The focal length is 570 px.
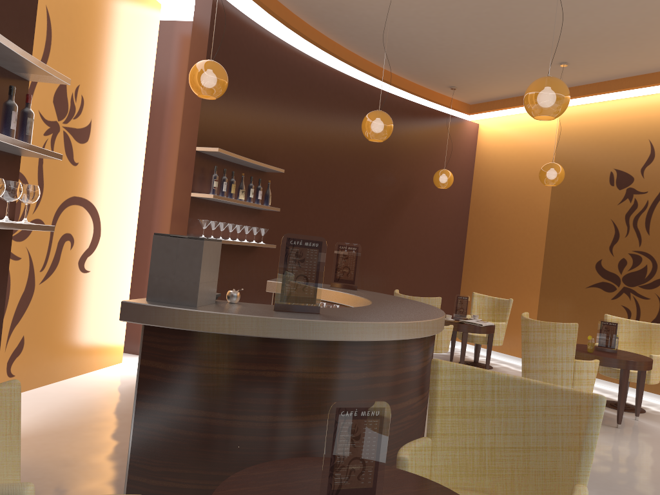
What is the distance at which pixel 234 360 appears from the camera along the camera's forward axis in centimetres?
277

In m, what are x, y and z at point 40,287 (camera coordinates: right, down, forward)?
(-2.40, 0.33, 4.74)

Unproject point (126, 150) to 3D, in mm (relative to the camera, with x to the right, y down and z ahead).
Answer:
(-2032, -966, 5693)

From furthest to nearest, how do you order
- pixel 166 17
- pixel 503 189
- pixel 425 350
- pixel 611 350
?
pixel 503 189 → pixel 166 17 → pixel 611 350 → pixel 425 350

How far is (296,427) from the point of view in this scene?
286 centimetres

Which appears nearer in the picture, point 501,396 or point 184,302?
point 501,396

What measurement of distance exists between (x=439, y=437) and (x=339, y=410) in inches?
39.8

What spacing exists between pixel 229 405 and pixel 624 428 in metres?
4.55

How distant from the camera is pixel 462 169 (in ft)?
31.2

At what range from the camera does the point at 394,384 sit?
3.22 meters

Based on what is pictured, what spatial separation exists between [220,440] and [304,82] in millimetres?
5267

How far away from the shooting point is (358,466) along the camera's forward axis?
1.74 m

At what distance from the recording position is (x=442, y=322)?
12.0ft

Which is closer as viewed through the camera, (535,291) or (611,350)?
(611,350)

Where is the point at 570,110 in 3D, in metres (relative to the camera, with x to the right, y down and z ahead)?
(3.49, -1.99, 8.32)

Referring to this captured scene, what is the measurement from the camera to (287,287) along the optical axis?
9.92 feet

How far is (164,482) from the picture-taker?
109 inches

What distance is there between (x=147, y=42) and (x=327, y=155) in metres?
2.67

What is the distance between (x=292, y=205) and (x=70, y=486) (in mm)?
4496

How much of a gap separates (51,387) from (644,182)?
719 centimetres

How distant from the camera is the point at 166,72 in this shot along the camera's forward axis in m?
6.45

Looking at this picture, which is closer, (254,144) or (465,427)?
(465,427)

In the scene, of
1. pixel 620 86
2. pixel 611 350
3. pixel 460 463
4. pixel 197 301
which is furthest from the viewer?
pixel 620 86
